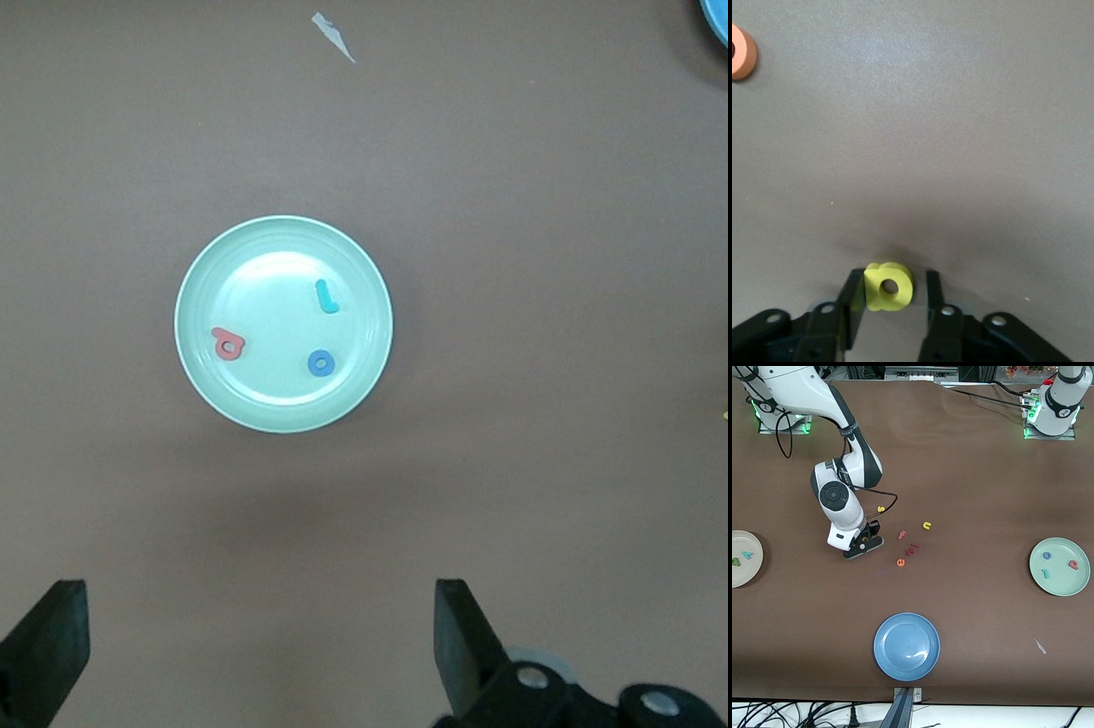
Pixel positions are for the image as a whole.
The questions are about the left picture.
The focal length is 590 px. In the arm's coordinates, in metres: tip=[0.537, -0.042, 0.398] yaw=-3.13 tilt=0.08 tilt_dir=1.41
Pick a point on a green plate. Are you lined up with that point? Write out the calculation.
Green plate: pixel (266, 272)
Spot straight below the gripper: (295, 366)
Error right in the picture ≈ -0.025 m
Error up in the picture ≈ 0.089 m
Picture right, in the arm's axes = (cos(yaw), sin(yaw)) = (cos(-3.13), sin(-3.13)) = (-1.000, -0.012)
Picture up, in the arm's axes = (-sin(yaw), cos(yaw)) = (0.012, -1.000)
Move = error right * picture right + error up * picture up = -0.025 * (-1.000, -0.012) + 0.089 * (0.012, -1.000) = (0.026, -0.089) m
New position = tip + move = (0.537, -0.042) + (0.026, -0.089) = (0.563, -0.131) m
Length of the move = sqrt(0.026^2 + (-0.089)^2) = 0.093 m
Lined up (within 0.02 m)? 0.093 >= 0.02, so no
